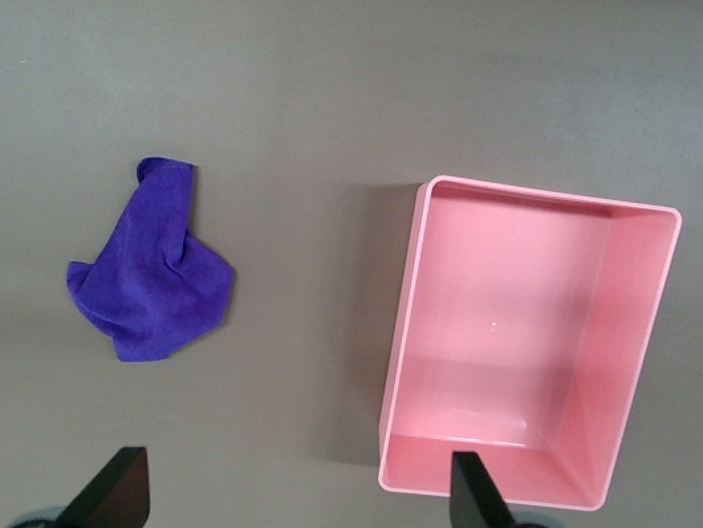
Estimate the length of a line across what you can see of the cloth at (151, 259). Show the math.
Physical span: about 15.3 cm
Edge pixels: (69, 291), (199, 241)
Apparent span = sqrt((199 - 69)^2 + (291 - 241)^2) = 139 px
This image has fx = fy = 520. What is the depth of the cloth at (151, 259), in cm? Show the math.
Depth = focal length * physical span / apparent span = 520 * 15.3 / 139 = 57.2 cm
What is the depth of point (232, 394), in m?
0.607
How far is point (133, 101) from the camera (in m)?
0.537
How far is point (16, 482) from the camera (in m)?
0.624
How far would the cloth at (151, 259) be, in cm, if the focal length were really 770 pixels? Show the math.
Depth = focal length * physical span / apparent span = 770 * 15.3 / 139 = 84.8 cm
